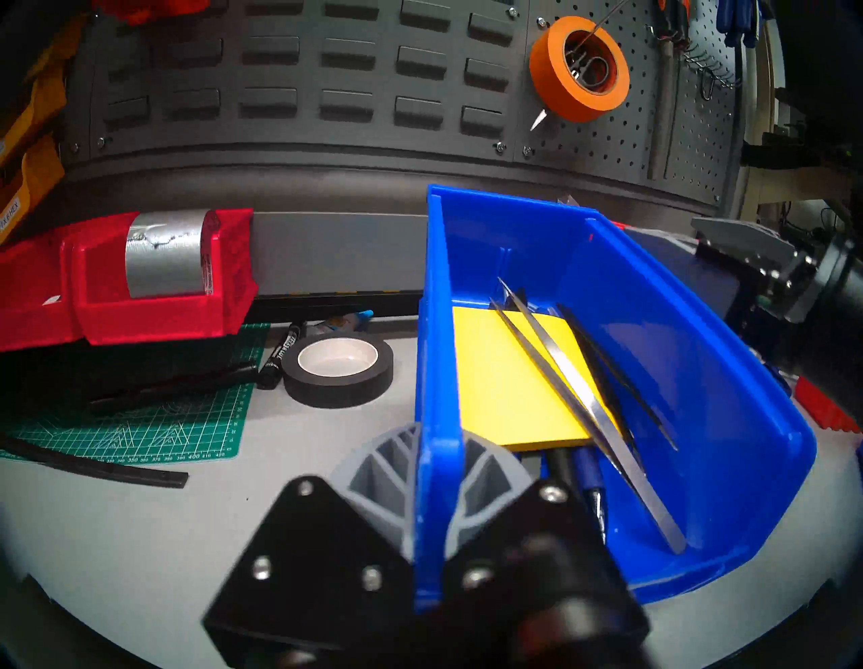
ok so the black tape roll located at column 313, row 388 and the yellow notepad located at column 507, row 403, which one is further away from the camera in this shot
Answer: black tape roll
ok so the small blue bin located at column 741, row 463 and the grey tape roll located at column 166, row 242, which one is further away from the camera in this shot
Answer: grey tape roll
